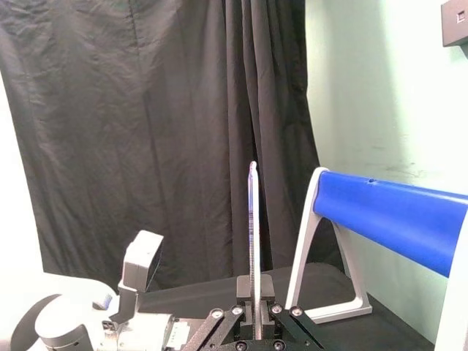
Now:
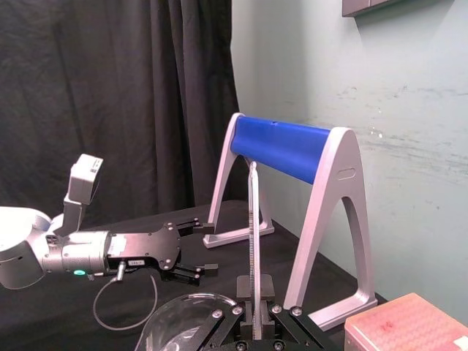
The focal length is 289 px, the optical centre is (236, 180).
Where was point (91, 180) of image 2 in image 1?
[146, 265]
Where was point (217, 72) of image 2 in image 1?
[293, 122]
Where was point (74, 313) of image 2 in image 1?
out of view
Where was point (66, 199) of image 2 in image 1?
[120, 285]
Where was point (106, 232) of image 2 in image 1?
[168, 316]
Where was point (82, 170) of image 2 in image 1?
[136, 254]
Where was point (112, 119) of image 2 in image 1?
[191, 173]
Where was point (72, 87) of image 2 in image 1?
[156, 145]
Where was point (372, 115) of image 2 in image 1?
out of view
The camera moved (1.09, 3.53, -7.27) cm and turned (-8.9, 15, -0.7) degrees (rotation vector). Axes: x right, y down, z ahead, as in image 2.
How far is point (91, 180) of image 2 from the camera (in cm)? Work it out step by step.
Match in image 1: (146, 265)
Lens distortion: small
Corrected for the turn = (146, 265) rotated by (8.9, -15, 0.7) degrees = (57, 224)
Parallax in y = 224 - 180 = 44 px
Pixels from centre = 224 - 180 = 44 px
Depth = (focal length · move down - pixels from centre · move ahead) / parallax = (289 · 3.53 - 44 · (-7.27)) / 44 = (1020.17 - (-319.88)) / 44 = 1340.05 / 44 = 30.5 cm
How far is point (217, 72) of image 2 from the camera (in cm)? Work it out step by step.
Match in image 1: (293, 122)
Lens distortion: small
Corrected for the turn = (293, 122) rotated by (8.9, -15, 0.7) degrees = (218, 75)
Parallax in y = 75 - 72 = 3 px, too small to triangulate
Depth by eye ≈ 101.6 cm
